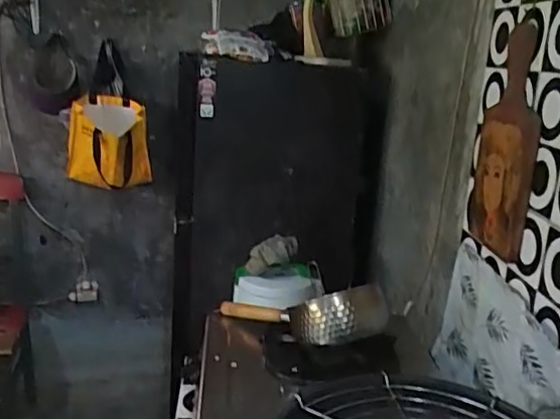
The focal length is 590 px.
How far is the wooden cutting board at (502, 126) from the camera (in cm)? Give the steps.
Opposite edges: (529, 19), (490, 250)
Actual span ~ 36.4 cm
Apparent span = sqrt((529 - 490)**2 + (250 - 19)**2) = 234 px
Depth = focal length * actual span / apparent span = 590 * 36.4 / 234 = 91.8 cm
